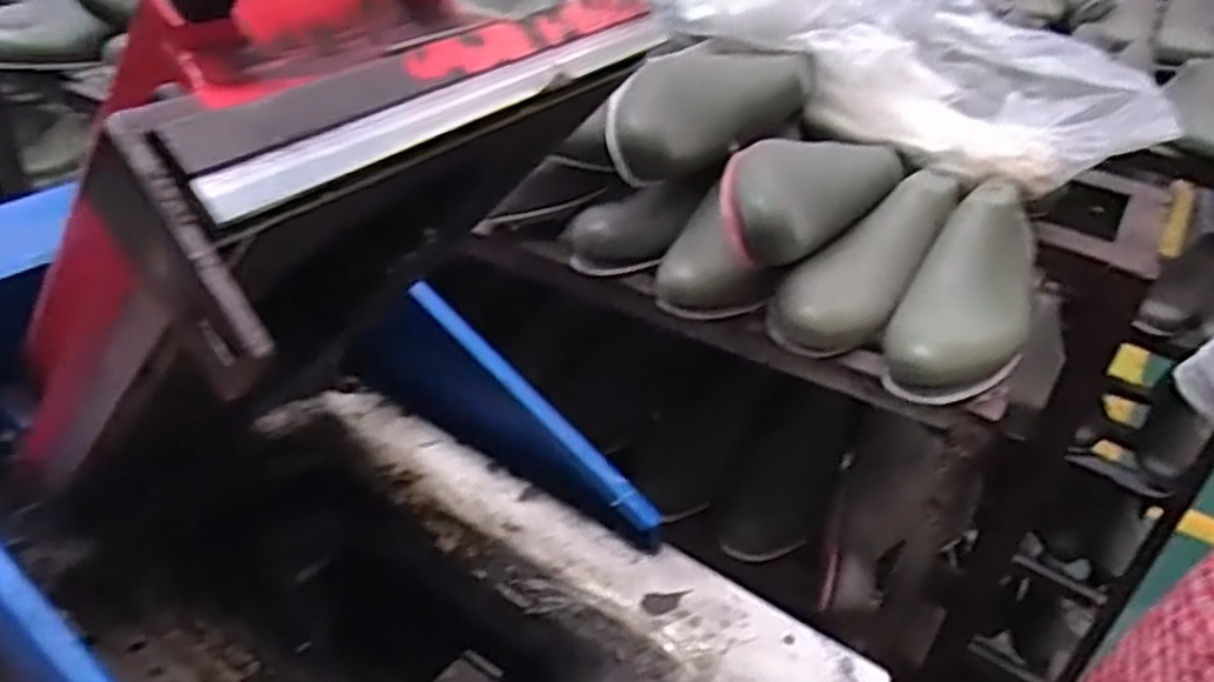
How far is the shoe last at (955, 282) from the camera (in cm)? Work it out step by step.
Endpoints: (1016, 187), (901, 398)
Physical size ≈ 18.8 cm
Size in pixels = sqrt((1016 - 901)^2 + (398 - 187)^2) = 240 px
Focal length ≈ 900 px
Distance from the camera = focal length * physical size / size in pixels = 900 * 18.8 / 240 = 70.5 cm
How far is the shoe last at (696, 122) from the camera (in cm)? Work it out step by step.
Endpoints: (604, 140), (813, 73)
Physical size ≈ 17.9 cm
Size in pixels = sqrt((813 - 604)^2 + (140 - 73)^2) = 219 px
Distance from the camera = focal length * physical size / size in pixels = 900 * 17.9 / 219 = 73.6 cm
